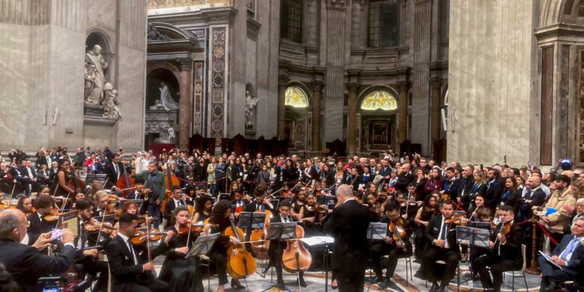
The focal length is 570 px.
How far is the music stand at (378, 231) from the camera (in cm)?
872.7
